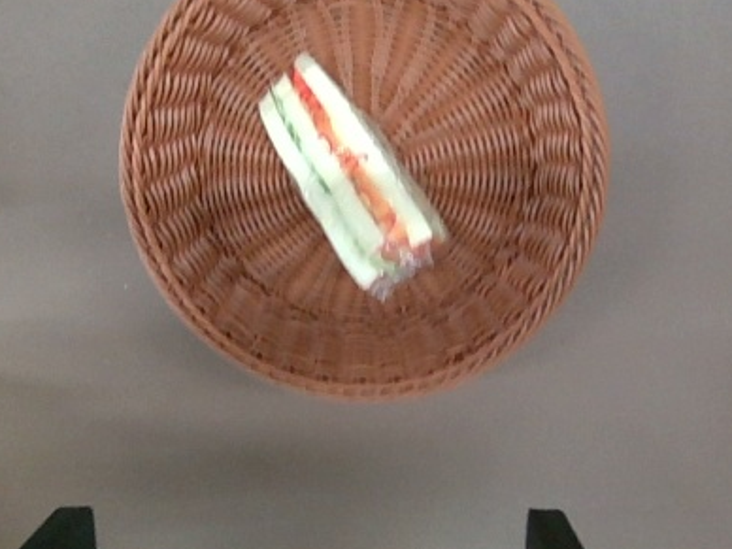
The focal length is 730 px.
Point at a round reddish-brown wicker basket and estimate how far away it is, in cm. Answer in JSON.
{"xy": [187, 266], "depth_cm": 47.3}
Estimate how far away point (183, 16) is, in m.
0.407
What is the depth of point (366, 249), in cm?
37.9
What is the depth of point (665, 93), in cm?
47.3
